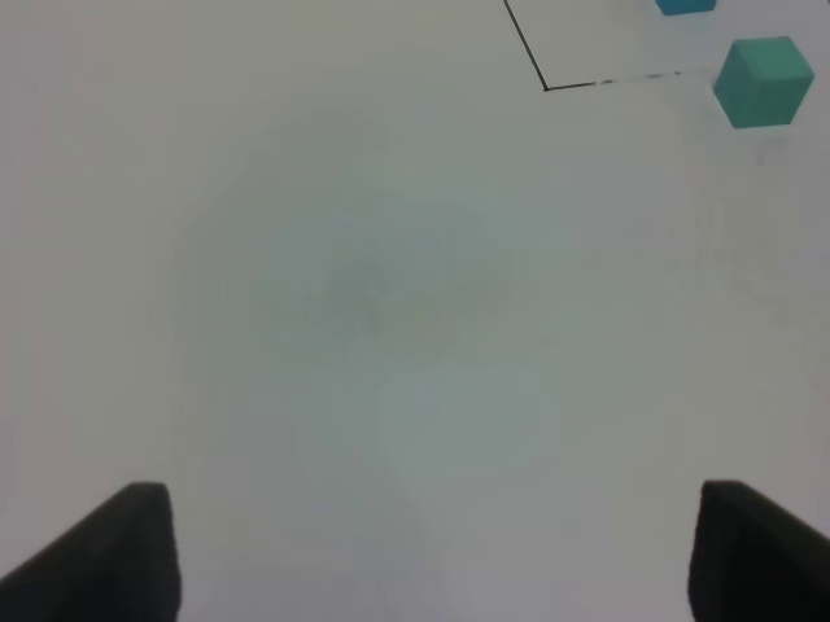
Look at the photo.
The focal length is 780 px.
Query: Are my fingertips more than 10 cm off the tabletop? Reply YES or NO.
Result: YES
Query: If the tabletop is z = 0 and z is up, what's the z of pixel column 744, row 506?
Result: approximately 25 cm
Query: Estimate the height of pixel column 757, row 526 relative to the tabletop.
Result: approximately 25 cm
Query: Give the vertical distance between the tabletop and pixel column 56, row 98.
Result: approximately 0 cm
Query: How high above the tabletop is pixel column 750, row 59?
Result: approximately 4 cm
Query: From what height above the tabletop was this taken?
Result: approximately 34 cm
